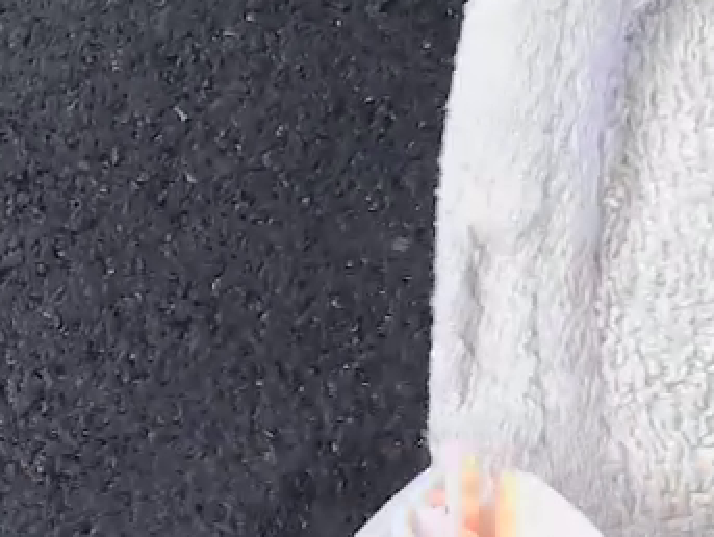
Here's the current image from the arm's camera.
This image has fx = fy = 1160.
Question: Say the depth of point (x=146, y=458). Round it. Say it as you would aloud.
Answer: Twelve centimetres.

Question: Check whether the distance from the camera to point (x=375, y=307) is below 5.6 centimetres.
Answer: No.

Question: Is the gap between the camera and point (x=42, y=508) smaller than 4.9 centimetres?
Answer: No.

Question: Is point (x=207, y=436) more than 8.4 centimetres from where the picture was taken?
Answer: Yes.

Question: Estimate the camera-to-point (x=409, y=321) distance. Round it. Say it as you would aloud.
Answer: Twelve centimetres.

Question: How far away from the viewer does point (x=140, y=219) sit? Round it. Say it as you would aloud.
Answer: Twelve centimetres.

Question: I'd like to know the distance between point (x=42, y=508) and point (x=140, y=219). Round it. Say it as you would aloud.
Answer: Three centimetres.

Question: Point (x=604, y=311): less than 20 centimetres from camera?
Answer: Yes.

